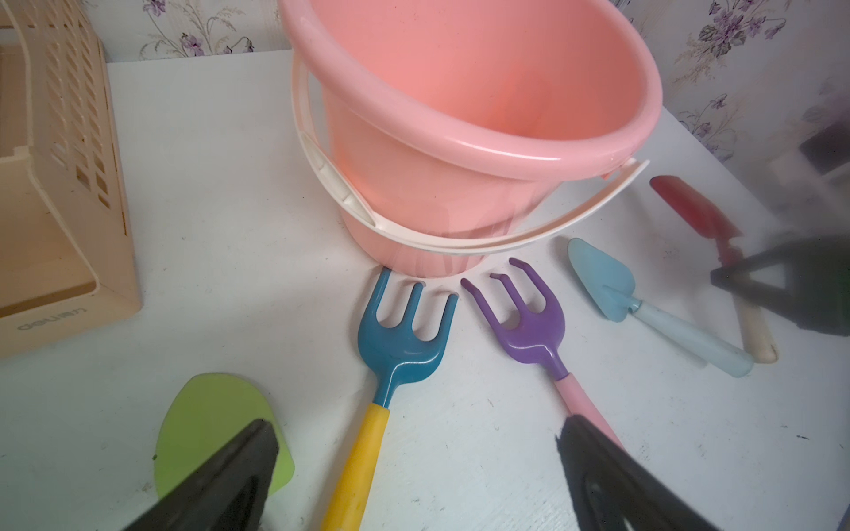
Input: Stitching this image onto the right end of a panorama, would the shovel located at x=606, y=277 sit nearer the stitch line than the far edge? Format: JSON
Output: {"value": "no"}
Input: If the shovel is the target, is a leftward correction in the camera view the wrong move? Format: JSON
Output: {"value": "yes"}
